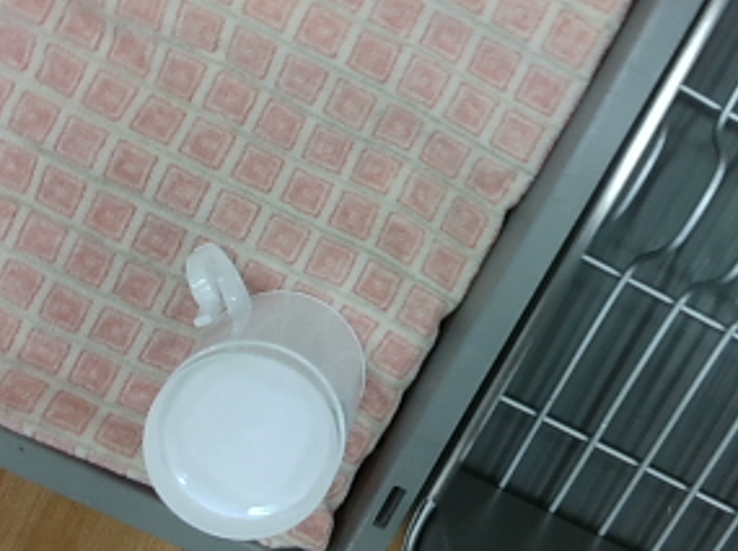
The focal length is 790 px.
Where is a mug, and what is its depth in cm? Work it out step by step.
Position in the image: (249, 422)
Edge pixels: (169, 378), (350, 425)
Span in the image = sqrt((350 - 169)**2 + (425 - 378)**2) = 187 px
Real span ~ 6.4 cm
Depth = focal length * real span / span in the image = 790 * 6.4 / 187 = 27.0 cm
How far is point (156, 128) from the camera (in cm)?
32.4
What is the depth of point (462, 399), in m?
0.326
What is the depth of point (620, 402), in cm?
40.8
